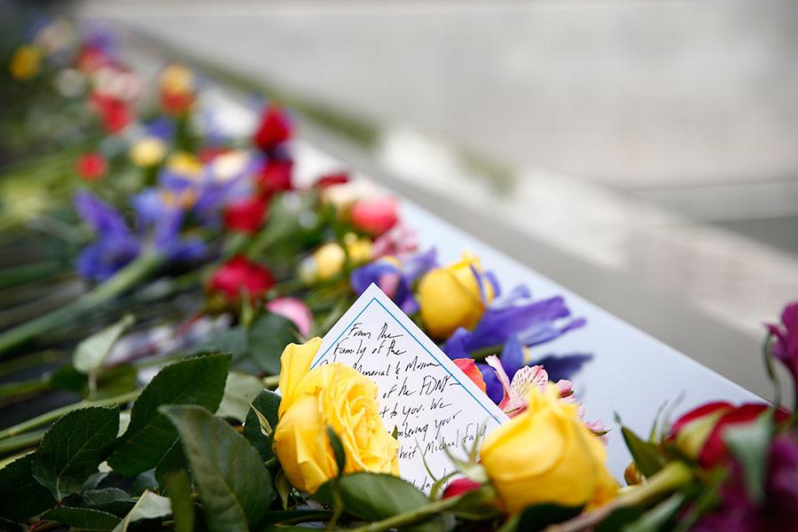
Q: Tell me how far it is between the yellow rose at pixel column 322, row 412 and the red rose at pixel column 718, row 426.
A. 8 centimetres B. 16 centimetres
A: B
Q: Which is at less depth: the red rose at pixel column 718, row 426 or the purple iris flower at pixel column 518, row 334?
A. the red rose B. the purple iris flower
A: A
Q: I want to know how far the purple iris flower at pixel column 518, row 334 is from the white note card at pixel column 410, row 386.
A. 11 centimetres B. 17 centimetres
A: A
Q: what depth is pixel column 639, row 378 at
A. 20 centimetres B. 36 centimetres C. 66 centimetres D. 121 centimetres
A: C
Q: Which of the purple iris petal at pixel column 563, row 364 or the green leaf at pixel column 159, row 394 is the shorter distance from the camera?
A. the purple iris petal B. the green leaf
A: B
Q: Is the yellow rose at pixel column 322, row 412 in excess of 100 centimetres from the lens?
A. Yes B. No
A: B
Q: How far is pixel column 446, row 290 located from the green leaf at pixel column 159, row 394?
A. 28 centimetres B. 10 centimetres C. 6 centimetres D. 17 centimetres
A: D
Q: How far back from the white note card at pixel column 410, row 386 is pixel column 89, row 364 along the optical axis?
A. 27 centimetres B. 17 centimetres C. 65 centimetres D. 42 centimetres
A: B
